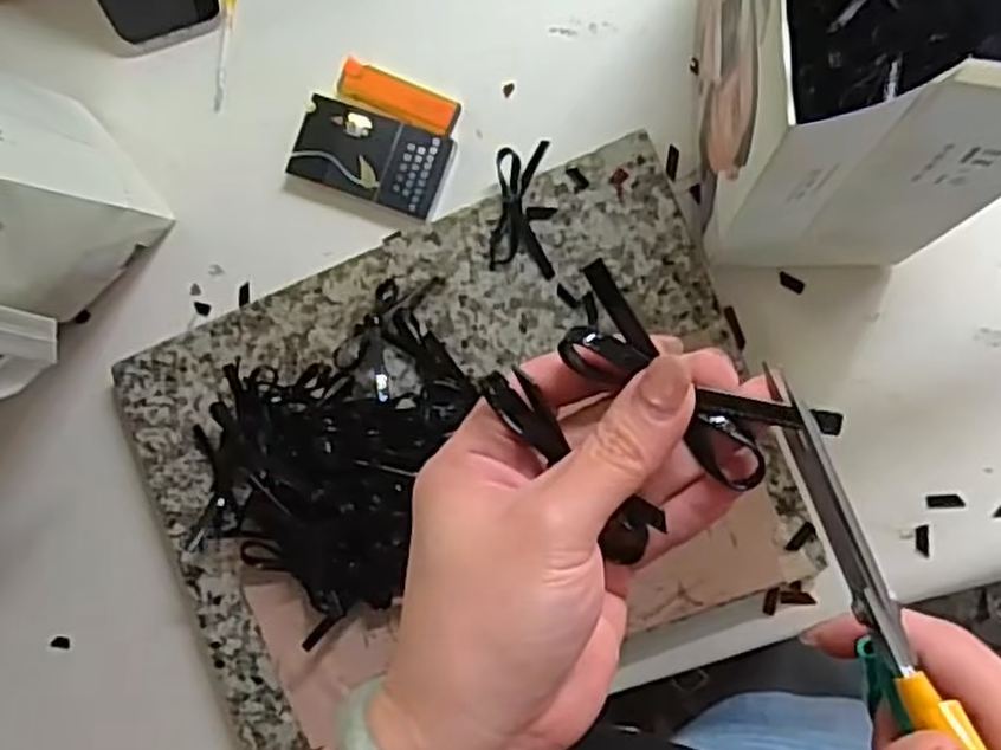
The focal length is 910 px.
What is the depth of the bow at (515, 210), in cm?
55.6
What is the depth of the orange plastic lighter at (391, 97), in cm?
59.1
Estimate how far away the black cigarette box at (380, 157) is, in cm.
58.8
